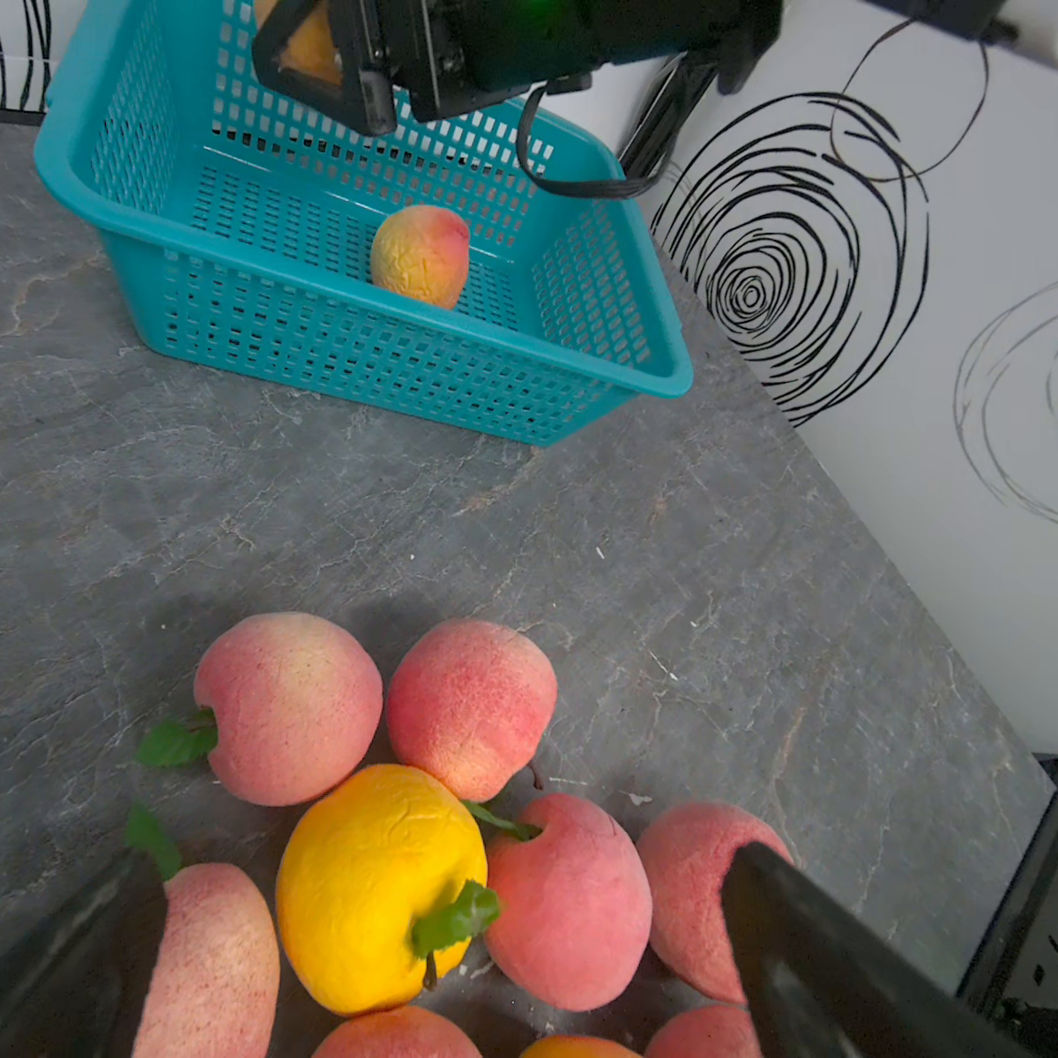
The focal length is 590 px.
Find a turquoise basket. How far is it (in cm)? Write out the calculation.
Pixel: (389, 365)
Endpoints: (39, 135), (670, 295)
Size in the image = √((670 − 39)² + (295 − 135)²) = 651 px
Physical size ≈ 35.9 cm
Distance = focal length × physical size ÷ size in the image = 590 × 35.9 ÷ 651 = 32.5 cm
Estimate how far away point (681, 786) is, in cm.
35.5
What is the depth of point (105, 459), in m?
0.305
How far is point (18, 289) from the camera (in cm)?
32.9
